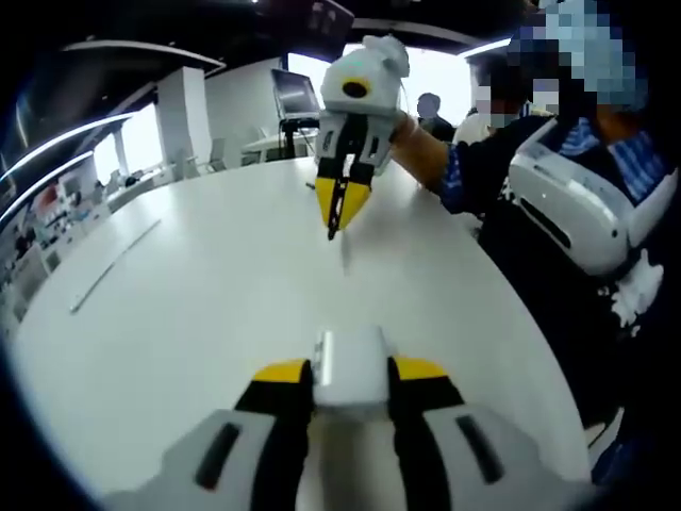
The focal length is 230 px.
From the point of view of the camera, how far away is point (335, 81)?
0.16 metres

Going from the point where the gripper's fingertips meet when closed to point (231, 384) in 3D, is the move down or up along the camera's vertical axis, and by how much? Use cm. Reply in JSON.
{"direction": "down", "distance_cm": 3.3}

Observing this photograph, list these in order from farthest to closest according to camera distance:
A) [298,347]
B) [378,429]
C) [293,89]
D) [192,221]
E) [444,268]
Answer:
[293,89] → [192,221] → [444,268] → [298,347] → [378,429]

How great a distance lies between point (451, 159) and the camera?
0.33 m

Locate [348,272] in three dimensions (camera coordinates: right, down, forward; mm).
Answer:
(4, 16, 205)

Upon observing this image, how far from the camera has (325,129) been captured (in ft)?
0.69

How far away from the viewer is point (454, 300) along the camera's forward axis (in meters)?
0.17

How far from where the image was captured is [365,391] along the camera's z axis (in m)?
0.08

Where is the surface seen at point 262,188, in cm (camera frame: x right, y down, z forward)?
(-18.2, -14.6, 46.1)

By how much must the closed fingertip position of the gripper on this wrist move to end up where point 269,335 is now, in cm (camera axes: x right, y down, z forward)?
(-5.1, 0.8, 2.4)

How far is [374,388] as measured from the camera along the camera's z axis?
79 mm

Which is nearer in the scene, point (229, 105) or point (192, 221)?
point (192, 221)

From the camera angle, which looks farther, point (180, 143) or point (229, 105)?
point (229, 105)

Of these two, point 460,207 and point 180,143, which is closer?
point 460,207

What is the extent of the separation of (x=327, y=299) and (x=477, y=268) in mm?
148

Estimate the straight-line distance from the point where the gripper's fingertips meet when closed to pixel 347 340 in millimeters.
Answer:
21

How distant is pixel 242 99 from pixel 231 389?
5378 mm

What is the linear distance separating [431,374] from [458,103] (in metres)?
5.18

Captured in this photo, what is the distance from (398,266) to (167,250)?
32.7cm

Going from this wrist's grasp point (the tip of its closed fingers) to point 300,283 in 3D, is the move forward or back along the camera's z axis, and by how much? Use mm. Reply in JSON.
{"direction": "forward", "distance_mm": 70}

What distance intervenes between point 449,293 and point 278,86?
3.005ft

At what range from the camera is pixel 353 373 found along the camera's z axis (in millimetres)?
86

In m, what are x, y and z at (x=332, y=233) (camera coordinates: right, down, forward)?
(-0.011, -0.020, 0.217)

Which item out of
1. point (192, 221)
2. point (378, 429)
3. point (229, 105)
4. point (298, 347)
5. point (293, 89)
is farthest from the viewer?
point (229, 105)

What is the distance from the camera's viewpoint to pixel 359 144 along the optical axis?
0.726 feet

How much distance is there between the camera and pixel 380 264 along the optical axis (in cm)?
21.2

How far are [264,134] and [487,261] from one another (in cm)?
341.4
